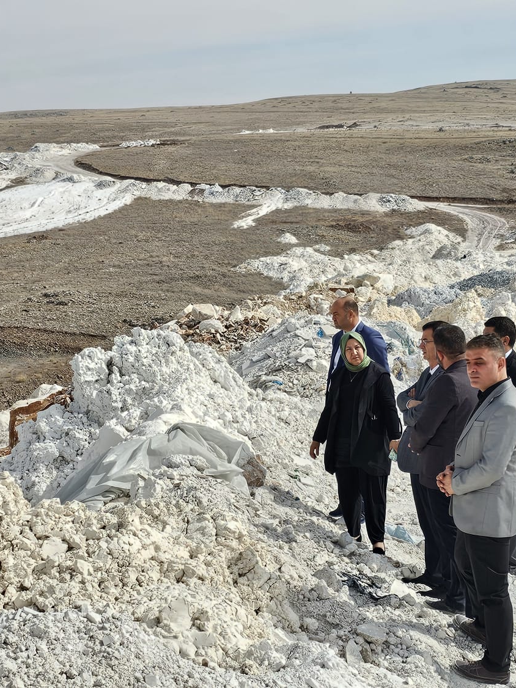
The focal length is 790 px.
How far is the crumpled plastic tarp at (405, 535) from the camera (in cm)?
646.1
